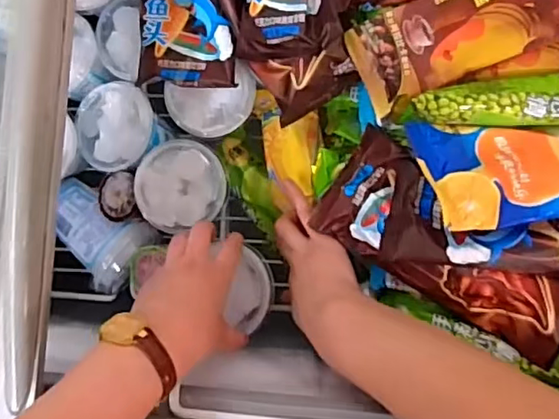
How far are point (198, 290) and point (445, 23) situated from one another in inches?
11.10

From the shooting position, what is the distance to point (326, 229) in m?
0.50

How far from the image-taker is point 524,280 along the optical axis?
450 millimetres

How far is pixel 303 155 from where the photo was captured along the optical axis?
1.842 feet

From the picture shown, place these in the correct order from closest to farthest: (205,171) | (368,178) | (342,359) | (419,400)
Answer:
(419,400)
(342,359)
(368,178)
(205,171)

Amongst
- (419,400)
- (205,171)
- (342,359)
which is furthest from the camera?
(205,171)

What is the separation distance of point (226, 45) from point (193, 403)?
0.949 feet

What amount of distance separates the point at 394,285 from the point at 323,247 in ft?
0.22

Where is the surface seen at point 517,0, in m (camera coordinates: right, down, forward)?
(0.184, -0.164, 0.437)

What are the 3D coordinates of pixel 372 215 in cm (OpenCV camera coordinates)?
(7.6, 0.3, 48.6)

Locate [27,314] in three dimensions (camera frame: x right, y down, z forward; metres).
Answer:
(-0.163, 0.066, 0.376)

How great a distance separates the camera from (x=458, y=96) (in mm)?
431

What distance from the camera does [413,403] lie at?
37.2 centimetres

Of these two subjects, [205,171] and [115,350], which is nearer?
[115,350]

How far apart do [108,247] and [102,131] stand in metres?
0.11

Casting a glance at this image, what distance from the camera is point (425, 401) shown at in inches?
14.33

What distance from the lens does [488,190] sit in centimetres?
42.2

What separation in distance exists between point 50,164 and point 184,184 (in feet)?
0.58

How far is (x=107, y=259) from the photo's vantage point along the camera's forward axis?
56.2 cm

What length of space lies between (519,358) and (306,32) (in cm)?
29.7

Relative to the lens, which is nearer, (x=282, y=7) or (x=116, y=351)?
(x=116, y=351)

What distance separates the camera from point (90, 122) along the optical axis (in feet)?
1.81

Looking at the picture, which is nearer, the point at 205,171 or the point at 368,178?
the point at 368,178
